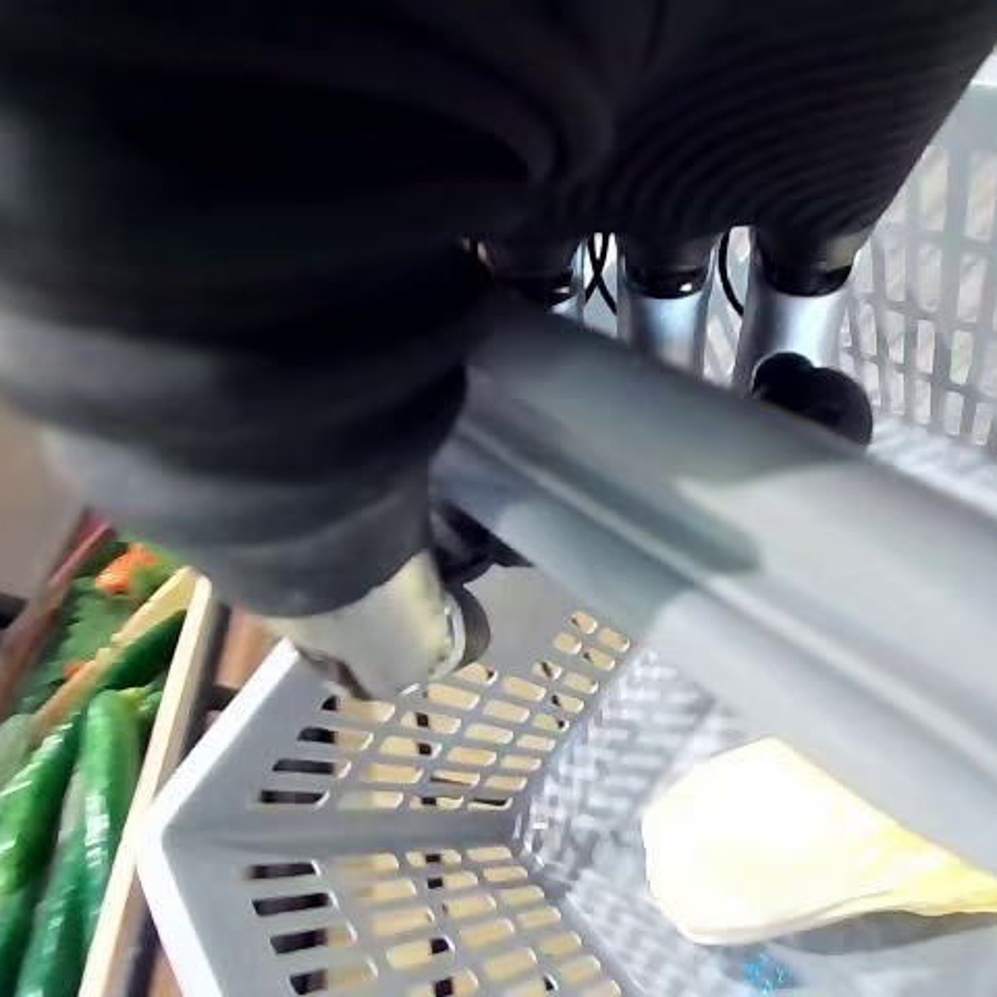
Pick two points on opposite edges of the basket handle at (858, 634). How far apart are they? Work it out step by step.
Real span ≈ 3.3 cm
Edges: (797, 747), (935, 493)
Apparent span = √((935 - 797)² + (747 - 493)²) = 289 px
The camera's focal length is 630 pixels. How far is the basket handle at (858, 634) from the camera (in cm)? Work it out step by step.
Distance from the camera = focal length × real span / apparent span = 630 × 3.3 / 289 = 7.2 cm
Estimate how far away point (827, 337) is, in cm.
11.8
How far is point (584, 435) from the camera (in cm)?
7.4
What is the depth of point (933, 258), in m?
0.226
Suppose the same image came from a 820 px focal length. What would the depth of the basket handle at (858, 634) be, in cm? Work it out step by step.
Distance from the camera = focal length × real span / apparent span = 820 × 3.3 / 289 = 9.4 cm
